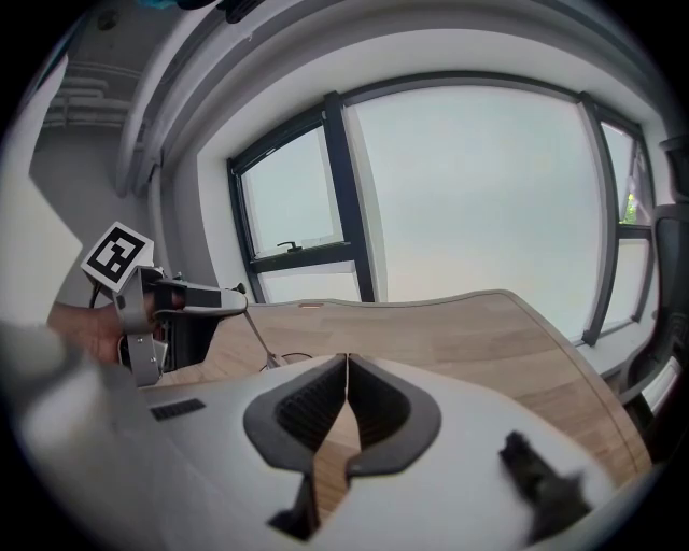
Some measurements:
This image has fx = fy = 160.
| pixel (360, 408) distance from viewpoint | 8.8 centimeters |
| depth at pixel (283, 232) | 106.3 centimeters |
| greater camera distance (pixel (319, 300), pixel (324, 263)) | Pixel (324, 263) |
